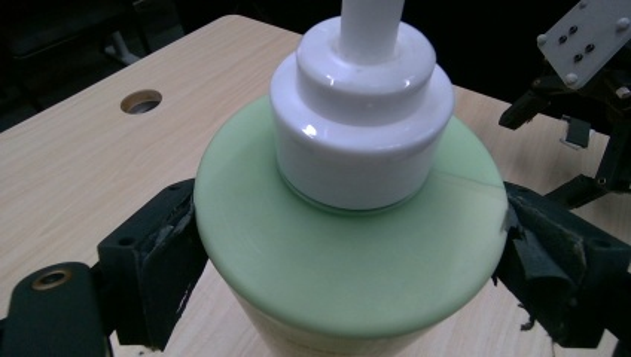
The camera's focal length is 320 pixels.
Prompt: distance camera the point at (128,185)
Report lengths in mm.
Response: 315 mm.

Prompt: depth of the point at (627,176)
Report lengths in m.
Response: 0.223 m.

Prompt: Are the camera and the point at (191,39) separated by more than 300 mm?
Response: Yes.

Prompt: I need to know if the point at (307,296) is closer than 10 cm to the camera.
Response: Yes.

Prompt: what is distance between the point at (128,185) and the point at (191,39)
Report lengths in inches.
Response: 11.4 in.

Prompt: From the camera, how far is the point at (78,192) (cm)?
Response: 31.0 cm.

